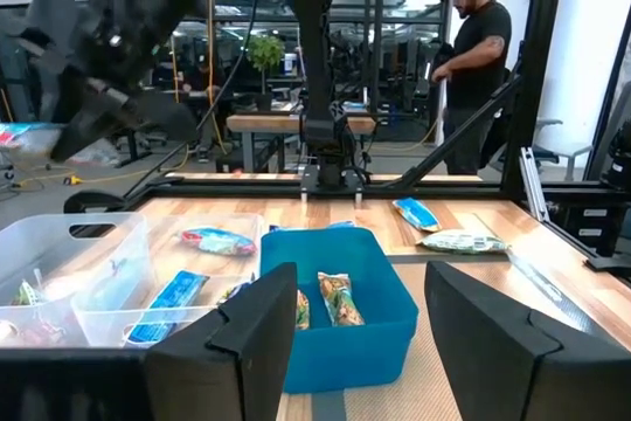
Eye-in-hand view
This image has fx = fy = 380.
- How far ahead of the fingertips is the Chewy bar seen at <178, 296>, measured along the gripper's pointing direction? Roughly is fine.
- 23cm
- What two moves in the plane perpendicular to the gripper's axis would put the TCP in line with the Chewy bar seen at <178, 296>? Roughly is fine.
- Left by 17cm, then down by 15cm
